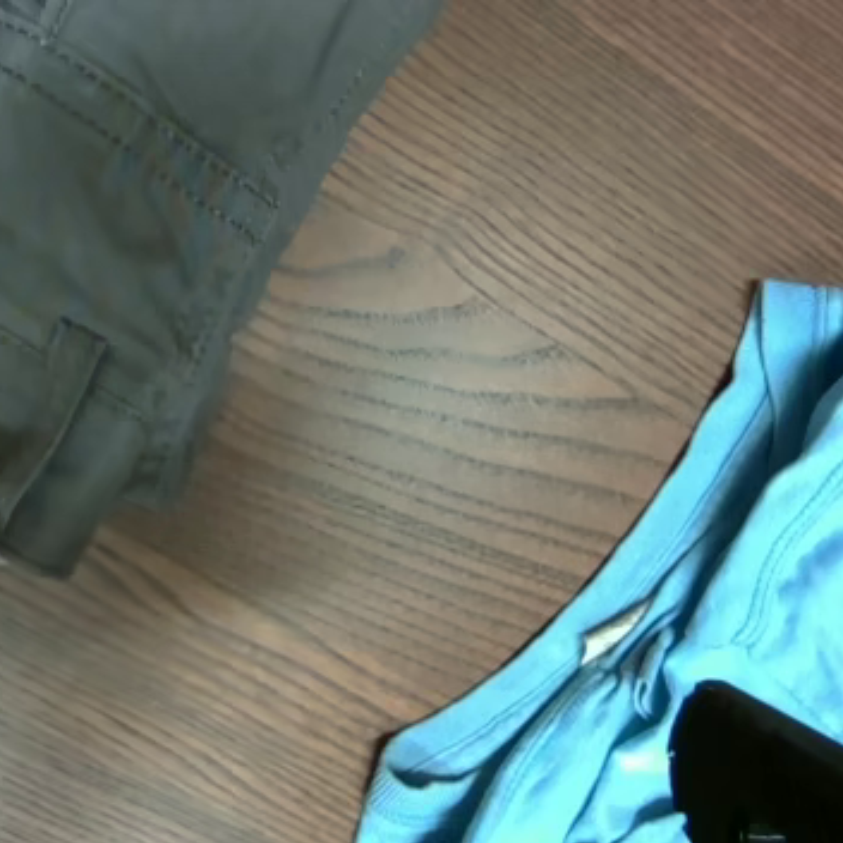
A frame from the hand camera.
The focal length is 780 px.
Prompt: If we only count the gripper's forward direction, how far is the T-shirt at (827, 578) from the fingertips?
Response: 13.8 cm

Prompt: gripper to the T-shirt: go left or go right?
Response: right

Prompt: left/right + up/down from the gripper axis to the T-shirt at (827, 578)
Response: right by 17.1 cm; down by 8.4 cm

